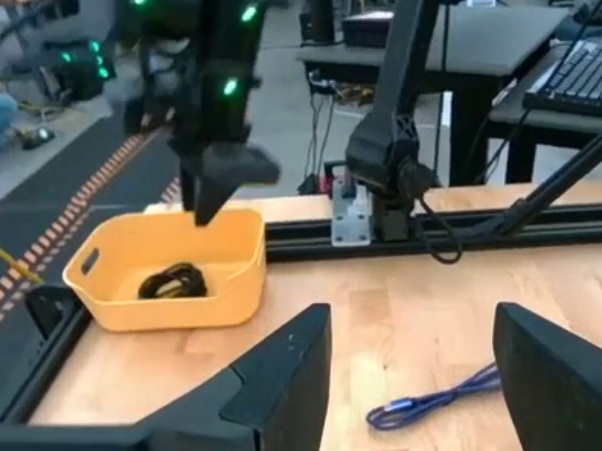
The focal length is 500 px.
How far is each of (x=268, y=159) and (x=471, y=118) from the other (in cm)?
61.3

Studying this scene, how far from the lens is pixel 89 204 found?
279.9cm

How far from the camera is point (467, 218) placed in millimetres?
656

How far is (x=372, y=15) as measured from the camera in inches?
39.67

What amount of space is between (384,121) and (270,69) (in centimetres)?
447.8

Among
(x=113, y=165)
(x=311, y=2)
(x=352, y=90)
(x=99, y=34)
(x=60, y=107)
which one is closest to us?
(x=99, y=34)

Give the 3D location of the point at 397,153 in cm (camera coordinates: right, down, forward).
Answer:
(11.2, -8.3, 56.5)

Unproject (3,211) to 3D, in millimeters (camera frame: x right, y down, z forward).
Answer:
(-1570, -73, 2846)

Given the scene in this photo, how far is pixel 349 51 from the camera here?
3.389 feet

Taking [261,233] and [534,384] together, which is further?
[261,233]

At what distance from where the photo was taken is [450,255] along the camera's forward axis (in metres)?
0.621

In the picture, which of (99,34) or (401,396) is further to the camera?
(401,396)

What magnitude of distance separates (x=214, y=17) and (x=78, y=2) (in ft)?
0.312

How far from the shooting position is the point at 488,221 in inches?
24.21

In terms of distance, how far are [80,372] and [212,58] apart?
34.8 centimetres

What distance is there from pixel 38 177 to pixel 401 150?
3.113 m

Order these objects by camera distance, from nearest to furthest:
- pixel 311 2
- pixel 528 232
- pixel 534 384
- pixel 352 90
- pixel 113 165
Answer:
pixel 534 384 → pixel 528 232 → pixel 311 2 → pixel 352 90 → pixel 113 165

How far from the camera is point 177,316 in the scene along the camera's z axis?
0.547 metres

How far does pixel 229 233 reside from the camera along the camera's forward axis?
63.1 centimetres

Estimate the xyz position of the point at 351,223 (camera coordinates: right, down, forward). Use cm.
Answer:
(7.0, -0.3, 67.2)

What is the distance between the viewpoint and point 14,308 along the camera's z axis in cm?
206.3

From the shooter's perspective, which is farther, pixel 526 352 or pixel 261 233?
pixel 261 233
